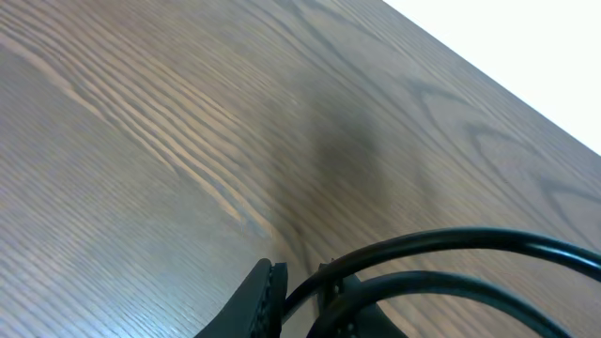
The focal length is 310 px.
How far off is the surface at <35, 122> from whoever took this picture? Tell me briefly. Answer: The surface at <35, 122> lies at roughly 262 mm from the camera.
What's the z-distance of the surface at <98, 302> from the camera? Tell me briefly. Answer: The depth of the surface at <98, 302> is 230 mm.
Is the camera more than 200 mm away from the surface at <568, 94>? Return a boolean. Answer: true
